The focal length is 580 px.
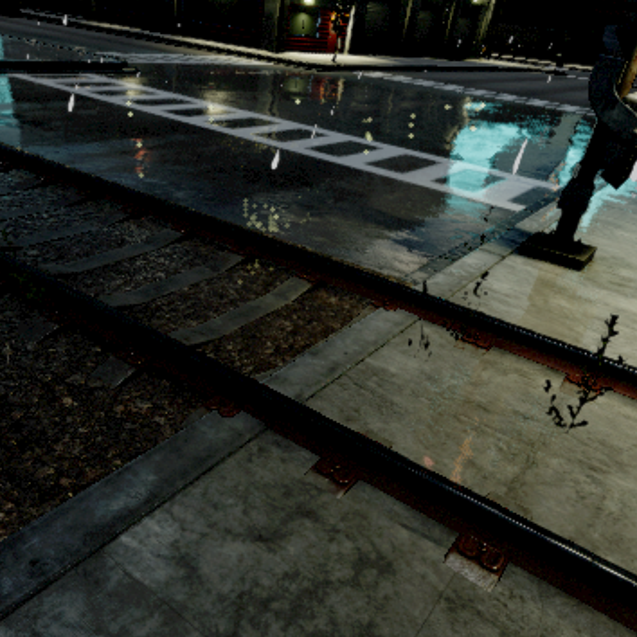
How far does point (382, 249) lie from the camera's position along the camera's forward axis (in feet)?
23.7

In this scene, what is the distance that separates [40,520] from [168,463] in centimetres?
67

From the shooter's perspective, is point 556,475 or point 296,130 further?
point 296,130

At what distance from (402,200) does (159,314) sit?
5777 mm

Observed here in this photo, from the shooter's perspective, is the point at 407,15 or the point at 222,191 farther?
the point at 407,15

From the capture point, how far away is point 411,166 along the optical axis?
38.8 ft

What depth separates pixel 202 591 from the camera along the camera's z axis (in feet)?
7.43

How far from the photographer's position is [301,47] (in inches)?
1429

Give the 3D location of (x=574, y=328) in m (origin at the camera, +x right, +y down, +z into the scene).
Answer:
(2.20, 0.11, 5.22)

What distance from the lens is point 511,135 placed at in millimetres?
17423

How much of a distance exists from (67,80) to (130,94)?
8.09 feet

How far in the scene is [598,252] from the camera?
7.34 m

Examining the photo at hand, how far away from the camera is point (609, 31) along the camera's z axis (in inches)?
242

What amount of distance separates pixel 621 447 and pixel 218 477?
2.52 metres

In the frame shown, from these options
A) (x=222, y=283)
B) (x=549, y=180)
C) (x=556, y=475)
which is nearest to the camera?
(x=556, y=475)

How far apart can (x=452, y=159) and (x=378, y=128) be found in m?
3.22

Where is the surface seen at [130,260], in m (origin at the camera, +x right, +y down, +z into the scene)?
(-1.80, -0.54, 5.39)

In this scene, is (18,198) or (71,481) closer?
(71,481)

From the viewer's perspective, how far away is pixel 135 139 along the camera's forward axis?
10859mm

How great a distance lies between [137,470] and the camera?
9.16 ft

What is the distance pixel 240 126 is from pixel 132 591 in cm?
1243

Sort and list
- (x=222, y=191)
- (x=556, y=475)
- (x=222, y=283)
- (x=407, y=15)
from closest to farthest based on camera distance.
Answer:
1. (x=556, y=475)
2. (x=222, y=283)
3. (x=222, y=191)
4. (x=407, y=15)

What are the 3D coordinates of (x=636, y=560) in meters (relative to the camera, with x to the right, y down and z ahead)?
(1.53, 1.18, 2.83)
